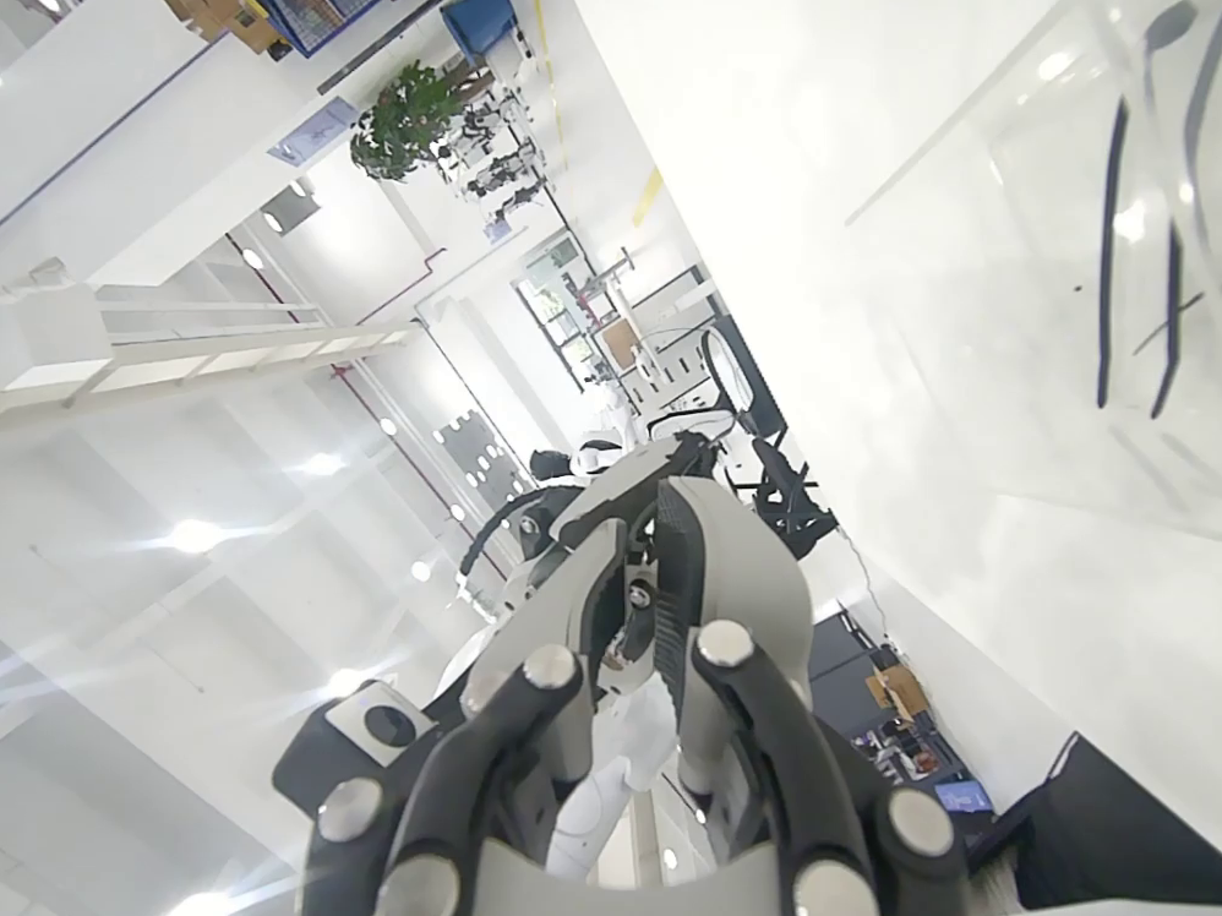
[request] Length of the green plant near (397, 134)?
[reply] Approx. 1.05 m.
